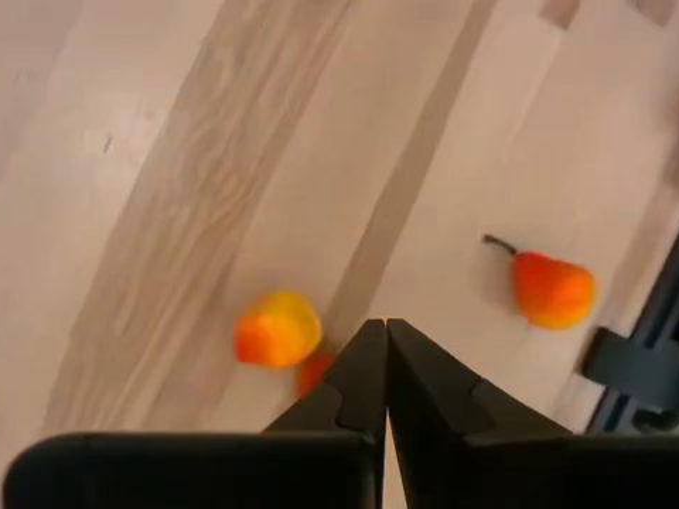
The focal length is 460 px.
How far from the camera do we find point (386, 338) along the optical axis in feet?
0.301

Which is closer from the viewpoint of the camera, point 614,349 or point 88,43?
point 88,43

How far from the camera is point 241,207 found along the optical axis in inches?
7.19

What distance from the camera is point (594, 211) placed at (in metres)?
0.207

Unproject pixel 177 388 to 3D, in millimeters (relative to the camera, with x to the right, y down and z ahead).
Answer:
(-65, 54, 184)

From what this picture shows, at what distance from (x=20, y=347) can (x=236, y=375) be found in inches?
3.20

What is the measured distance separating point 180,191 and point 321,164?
56 mm

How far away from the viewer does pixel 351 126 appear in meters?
0.187

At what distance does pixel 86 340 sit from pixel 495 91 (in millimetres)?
195

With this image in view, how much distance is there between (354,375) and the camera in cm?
7.4

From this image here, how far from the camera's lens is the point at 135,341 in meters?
0.180

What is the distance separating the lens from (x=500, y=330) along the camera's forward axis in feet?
0.668

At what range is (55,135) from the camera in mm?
170

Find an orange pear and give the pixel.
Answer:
(550,287)

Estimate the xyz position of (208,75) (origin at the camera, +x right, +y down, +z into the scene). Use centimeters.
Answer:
(-5.0, -6.9, 17.7)

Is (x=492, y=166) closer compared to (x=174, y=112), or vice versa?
(x=174, y=112)

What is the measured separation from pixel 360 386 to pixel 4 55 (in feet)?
0.594
